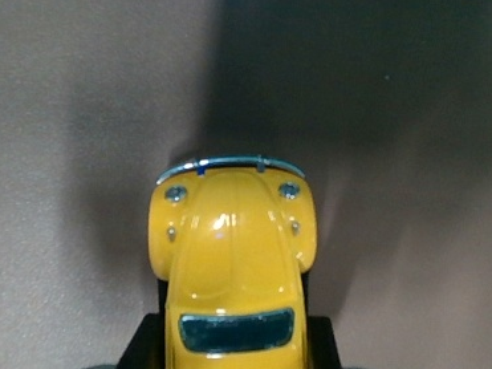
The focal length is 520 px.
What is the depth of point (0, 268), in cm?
16.2
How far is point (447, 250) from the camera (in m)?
0.18
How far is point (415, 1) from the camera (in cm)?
16.2
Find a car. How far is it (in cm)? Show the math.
Location: (234, 230)
Endpoints: (165, 315), (305, 315)
Size in pixels = 305 - 165 = 140 px
Physical size ~ 3.8 cm
Depth = focal length * physical size / size in pixels = 520 * 3.8 / 140 = 14.1 cm
